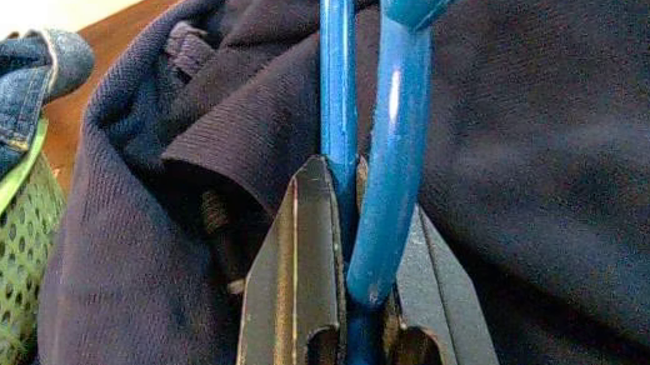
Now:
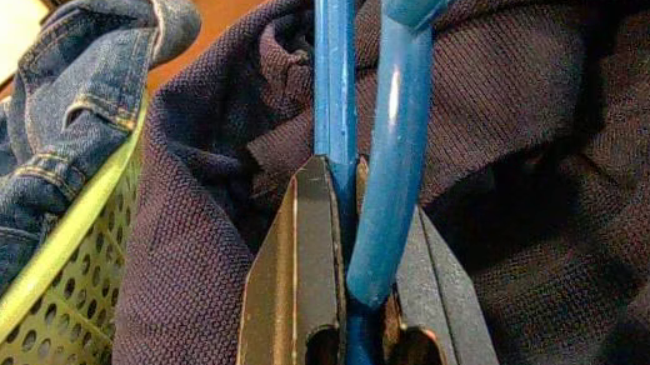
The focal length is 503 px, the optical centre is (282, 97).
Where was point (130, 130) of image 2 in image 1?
[25, 151]
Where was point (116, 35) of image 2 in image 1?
[16, 74]
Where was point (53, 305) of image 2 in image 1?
out of view
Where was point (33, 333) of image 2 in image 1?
out of view
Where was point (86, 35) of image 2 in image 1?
out of view
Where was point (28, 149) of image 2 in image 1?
out of view
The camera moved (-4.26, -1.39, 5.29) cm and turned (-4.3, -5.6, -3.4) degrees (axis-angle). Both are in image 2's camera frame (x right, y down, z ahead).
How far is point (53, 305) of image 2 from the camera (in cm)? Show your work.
Same point in image 1: out of view, so can't triangulate
Estimated depth ≈ 19.7 cm
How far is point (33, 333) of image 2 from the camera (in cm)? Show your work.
Same point in image 1: out of view, so can't triangulate
Estimated depth ≈ 18.9 cm
